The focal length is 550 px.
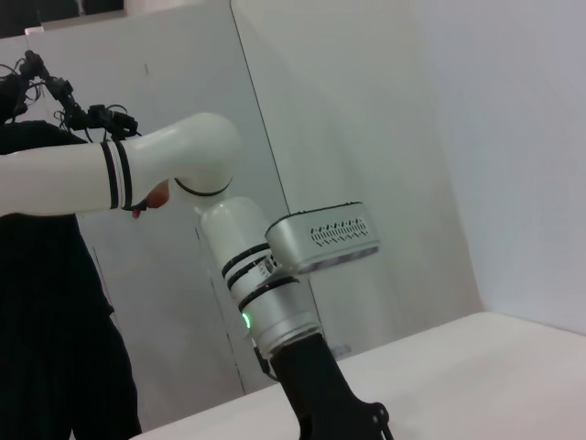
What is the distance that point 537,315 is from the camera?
791 mm

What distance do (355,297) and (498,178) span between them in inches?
43.18

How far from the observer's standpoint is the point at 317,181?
1.849 metres

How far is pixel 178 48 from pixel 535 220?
1.582 meters

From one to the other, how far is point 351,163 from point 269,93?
0.571 metres

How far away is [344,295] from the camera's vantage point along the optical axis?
1.920m

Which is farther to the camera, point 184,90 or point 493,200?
point 184,90

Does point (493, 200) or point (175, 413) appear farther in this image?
point (175, 413)

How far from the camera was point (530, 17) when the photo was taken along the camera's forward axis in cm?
65.6

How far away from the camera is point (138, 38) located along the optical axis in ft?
6.382

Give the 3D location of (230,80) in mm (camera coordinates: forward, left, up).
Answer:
(2051, 253, 524)

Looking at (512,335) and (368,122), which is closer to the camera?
(512,335)

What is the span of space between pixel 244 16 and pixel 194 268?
926 millimetres

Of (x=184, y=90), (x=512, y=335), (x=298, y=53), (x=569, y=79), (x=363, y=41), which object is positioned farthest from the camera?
(x=184, y=90)

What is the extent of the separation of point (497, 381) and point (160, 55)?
1.691m

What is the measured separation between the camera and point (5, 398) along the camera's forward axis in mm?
1147

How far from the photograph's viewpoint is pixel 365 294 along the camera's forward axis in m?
1.747

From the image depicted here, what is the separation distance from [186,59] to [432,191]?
1.145m

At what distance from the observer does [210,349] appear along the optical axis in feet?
6.683

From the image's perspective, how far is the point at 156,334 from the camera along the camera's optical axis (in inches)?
77.80

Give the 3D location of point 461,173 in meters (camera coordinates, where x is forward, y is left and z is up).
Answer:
(0.877, -0.256, 0.077)

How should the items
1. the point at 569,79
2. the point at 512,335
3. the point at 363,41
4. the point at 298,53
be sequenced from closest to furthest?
the point at 569,79, the point at 512,335, the point at 363,41, the point at 298,53

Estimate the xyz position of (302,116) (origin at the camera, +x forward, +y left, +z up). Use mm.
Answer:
(1799, -12, 342)
